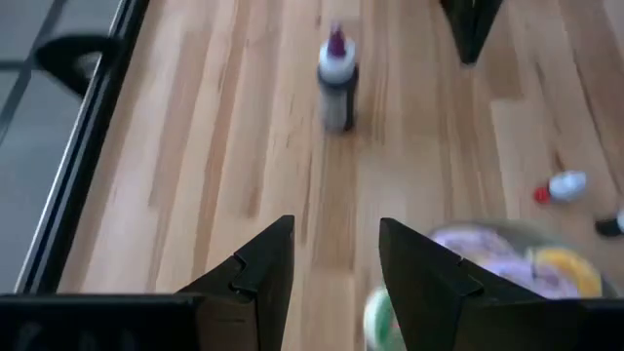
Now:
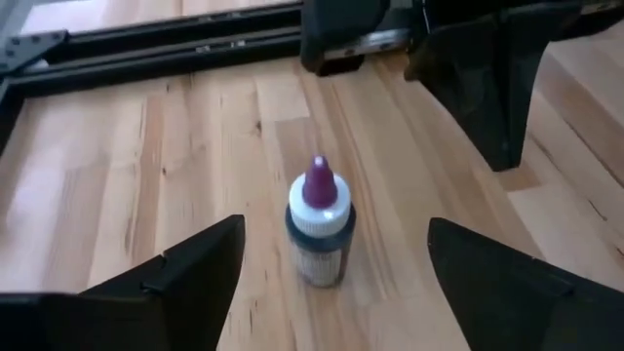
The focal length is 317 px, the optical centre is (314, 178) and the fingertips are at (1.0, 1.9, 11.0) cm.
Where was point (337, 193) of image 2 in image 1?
[346, 52]
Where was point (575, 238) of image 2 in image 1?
[528, 144]
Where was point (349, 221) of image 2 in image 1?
[354, 75]
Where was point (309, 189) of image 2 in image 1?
[331, 48]
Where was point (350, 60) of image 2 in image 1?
out of view
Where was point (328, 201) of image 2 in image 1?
[340, 55]
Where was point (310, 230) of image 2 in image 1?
[328, 76]
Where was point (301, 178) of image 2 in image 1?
[329, 44]
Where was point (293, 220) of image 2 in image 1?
[320, 72]
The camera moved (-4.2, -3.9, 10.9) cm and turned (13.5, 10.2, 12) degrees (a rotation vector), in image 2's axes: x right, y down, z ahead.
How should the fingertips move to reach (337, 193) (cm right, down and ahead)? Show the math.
Match in image 1: (346, 52)
Lens distortion: small
Without the rotation = (346, 52) rotated by (-13.5, -10.2, -12) degrees = (272, 134)
Parallax in x = 272 - 337 = -65 px
Pixels from centre = 272 - 314 = -42 px
Depth = (focal length * move right - pixels from centre * move ahead) / parallax = (317 * (-4.2) - (-42) * 10.9) / (-65) = (-1331.4 - (-457.8)) / (-65) = -873.6 / (-65) = 13.4 cm
Right of the camera = (x - centre x) * depth / focal length = (337 - 314) * 13.4 / 317 = 1.0 cm
Down from the camera = (y - centre y) * depth / focal length = (193 - 178) * 13.4 / 317 = 0.6 cm
From the fingertips = (right, down, depth) - fingertips = (1.0, 0.6, 13.4) - (1.0, 1.9, 11.0) = (0.0, -1.3, 2.4) cm
Between the fingers? no
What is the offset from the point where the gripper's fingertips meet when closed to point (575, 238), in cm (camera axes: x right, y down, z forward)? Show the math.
Match in image 1: (528, 144)
Lens distortion: small
Without the rotation = (528, 144) rotated by (-13.5, -10.2, -12) degrees = (449, 184)
Parallax in x = 449 - 575 = -126 px
Pixels from centre = 449 - 314 = 135 px
Depth = (focal length * move right - pixels from centre * move ahead) / parallax = (317 * (-4.2) - 135 * 10.9) / (-126) = (-1331.4 - 1471.5) / (-126) = -2802.9 / (-126) = 22.2 cm
Right of the camera ≈ 18.6 cm
Down from the camera ≈ 4.3 cm
From the fingertips = (right, down, depth) - fingertips = (18.6, 4.3, 22.2) - (1.0, 1.9, 11.0) = (17.6, 2.4, 11.2) cm
Between the fingers? no
